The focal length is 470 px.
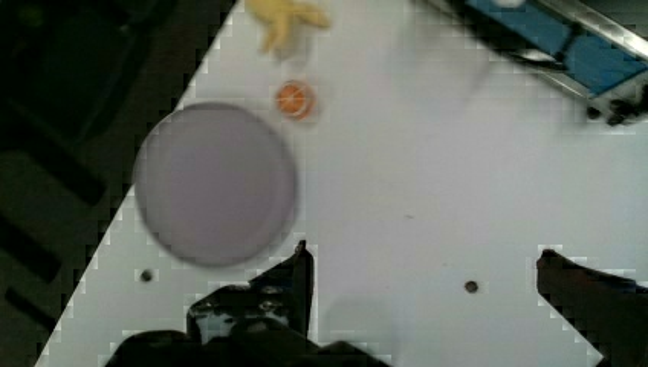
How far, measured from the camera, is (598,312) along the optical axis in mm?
138

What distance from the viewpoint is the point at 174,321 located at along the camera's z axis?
0.505 meters

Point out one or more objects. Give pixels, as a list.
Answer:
- grey plate (214,184)
- bare desk (427,176)
